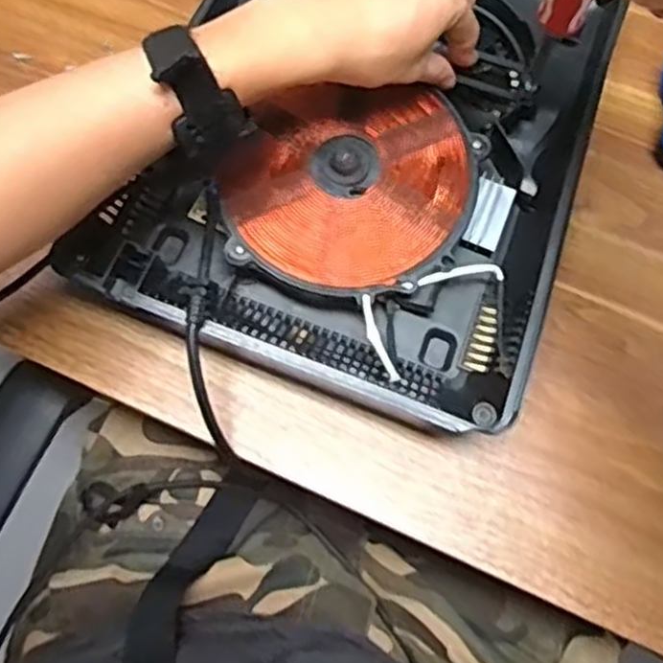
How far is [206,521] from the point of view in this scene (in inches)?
24.86

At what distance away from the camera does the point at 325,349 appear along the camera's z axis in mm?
472

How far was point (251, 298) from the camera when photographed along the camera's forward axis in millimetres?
470

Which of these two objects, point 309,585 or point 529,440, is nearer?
point 529,440

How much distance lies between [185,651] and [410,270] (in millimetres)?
310

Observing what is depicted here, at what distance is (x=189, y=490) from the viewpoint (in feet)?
2.088

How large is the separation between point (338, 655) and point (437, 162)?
1.117 ft

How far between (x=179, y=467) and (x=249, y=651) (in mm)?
138

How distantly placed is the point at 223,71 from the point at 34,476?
1.136 ft

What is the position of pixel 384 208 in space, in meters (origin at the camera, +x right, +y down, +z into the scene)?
(0.032, -0.076, 0.452)

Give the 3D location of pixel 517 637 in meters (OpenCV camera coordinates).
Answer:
(0.135, 0.209, 0.599)

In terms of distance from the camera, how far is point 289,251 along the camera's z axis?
448 mm

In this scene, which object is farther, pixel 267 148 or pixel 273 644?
pixel 273 644

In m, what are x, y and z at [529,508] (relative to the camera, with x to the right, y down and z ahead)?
(0.114, 0.096, 0.464)

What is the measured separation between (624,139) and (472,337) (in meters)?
0.191

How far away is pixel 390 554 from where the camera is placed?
2.126ft

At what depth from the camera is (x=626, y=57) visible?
534 mm

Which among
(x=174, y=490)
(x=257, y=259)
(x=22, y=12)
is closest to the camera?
(x=257, y=259)

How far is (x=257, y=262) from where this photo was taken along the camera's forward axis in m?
0.447

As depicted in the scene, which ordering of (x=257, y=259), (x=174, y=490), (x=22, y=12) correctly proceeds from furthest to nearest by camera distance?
(x=174, y=490) → (x=22, y=12) → (x=257, y=259)

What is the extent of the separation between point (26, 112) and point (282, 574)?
1.286 ft

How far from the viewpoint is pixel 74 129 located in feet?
1.100

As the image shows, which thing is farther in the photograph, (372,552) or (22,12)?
(372,552)
